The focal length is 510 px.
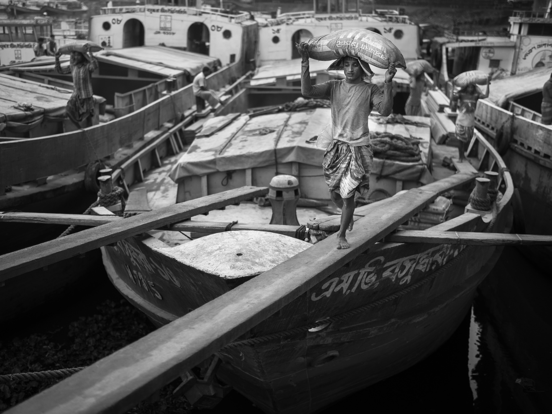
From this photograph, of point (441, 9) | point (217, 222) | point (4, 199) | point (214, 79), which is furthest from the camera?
point (441, 9)

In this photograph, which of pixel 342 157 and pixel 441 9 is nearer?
pixel 342 157

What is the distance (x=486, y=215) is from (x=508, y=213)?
1.72 meters

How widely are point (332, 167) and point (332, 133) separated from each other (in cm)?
28

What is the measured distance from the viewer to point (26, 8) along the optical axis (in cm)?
3052

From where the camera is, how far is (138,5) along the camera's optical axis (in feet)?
53.3

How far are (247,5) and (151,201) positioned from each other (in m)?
28.7

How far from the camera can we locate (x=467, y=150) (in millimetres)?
9968

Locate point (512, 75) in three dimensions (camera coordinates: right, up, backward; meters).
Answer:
(6.91, 3.84, -15.11)

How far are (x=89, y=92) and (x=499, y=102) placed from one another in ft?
30.7

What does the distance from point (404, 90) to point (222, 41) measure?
621 cm

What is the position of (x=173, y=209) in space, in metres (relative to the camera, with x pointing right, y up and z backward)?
(-0.99, -0.02, -4.93)

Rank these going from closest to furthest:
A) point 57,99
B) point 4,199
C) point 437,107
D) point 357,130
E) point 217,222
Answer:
1. point 357,130
2. point 217,222
3. point 4,199
4. point 57,99
5. point 437,107

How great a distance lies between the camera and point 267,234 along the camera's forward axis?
14.4ft

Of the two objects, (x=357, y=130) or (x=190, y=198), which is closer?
(x=357, y=130)

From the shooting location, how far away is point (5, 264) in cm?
357

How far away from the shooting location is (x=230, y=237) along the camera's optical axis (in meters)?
4.30

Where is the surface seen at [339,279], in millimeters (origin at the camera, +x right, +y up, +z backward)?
(502, -576, -4090)

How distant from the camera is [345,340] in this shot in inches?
183

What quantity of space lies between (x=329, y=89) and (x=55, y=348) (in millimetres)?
4605

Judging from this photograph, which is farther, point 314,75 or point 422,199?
point 314,75

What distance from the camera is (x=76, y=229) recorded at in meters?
6.63

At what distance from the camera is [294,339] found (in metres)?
4.24
